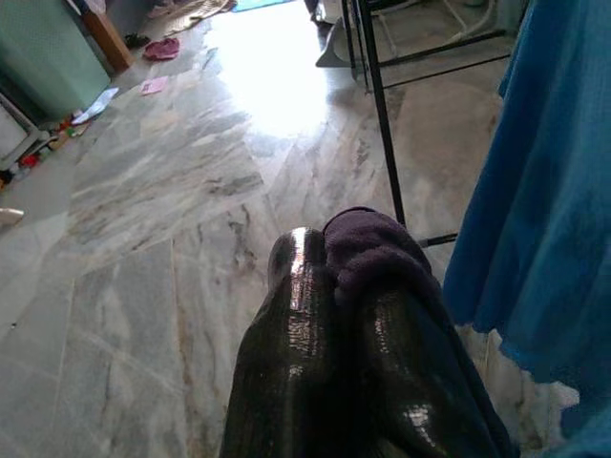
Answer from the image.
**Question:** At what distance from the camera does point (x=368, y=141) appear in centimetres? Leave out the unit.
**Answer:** 113.6

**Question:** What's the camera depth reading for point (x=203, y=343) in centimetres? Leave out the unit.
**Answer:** 86.6

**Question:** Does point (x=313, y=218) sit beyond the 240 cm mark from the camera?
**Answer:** No

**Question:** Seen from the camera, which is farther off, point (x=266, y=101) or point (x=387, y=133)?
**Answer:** point (x=266, y=101)

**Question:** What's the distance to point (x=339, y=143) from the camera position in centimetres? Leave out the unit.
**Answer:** 116.1

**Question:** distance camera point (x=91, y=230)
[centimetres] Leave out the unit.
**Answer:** 120.6

